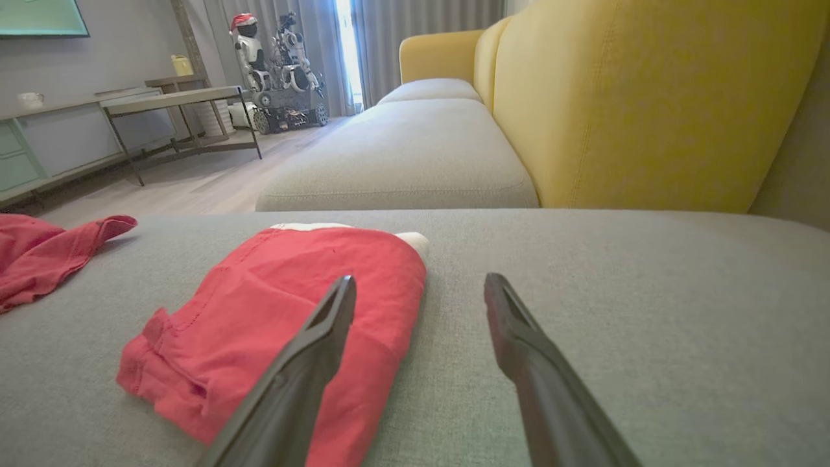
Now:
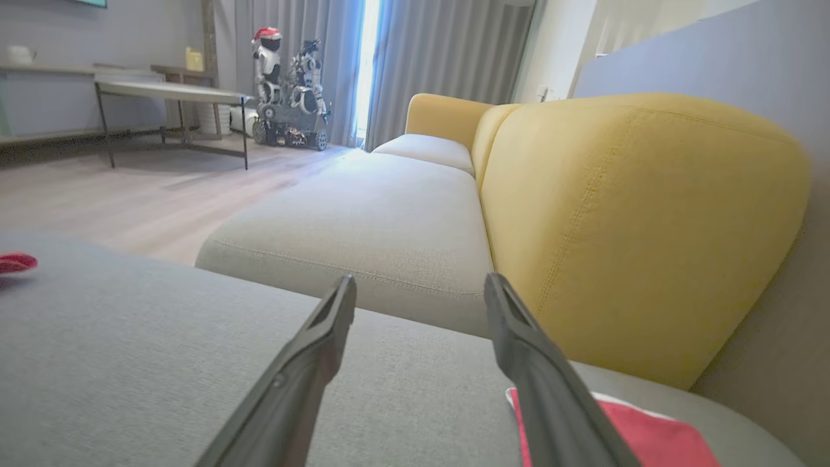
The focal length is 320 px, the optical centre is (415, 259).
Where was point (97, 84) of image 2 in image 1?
[106, 109]
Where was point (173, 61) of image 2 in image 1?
[163, 72]
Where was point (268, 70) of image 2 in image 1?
[253, 58]
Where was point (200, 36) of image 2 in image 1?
[180, 41]
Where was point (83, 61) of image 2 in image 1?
[84, 93]
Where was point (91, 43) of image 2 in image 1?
[85, 74]
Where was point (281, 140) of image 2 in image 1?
[284, 124]
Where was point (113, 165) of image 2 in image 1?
[141, 183]
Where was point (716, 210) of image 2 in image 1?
[734, 29]
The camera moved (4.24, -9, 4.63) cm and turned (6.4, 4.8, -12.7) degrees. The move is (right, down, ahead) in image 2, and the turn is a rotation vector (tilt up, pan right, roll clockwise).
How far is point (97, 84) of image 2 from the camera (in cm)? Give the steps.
Same point in image 1: (106, 109)
Lens distortion: too large to triangulate
Depth by eye ≈ 159.9 cm
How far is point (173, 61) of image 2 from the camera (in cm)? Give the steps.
Same point in image 1: (163, 72)
Lens distortion: too large to triangulate
Depth by eye ≈ 265.2 cm
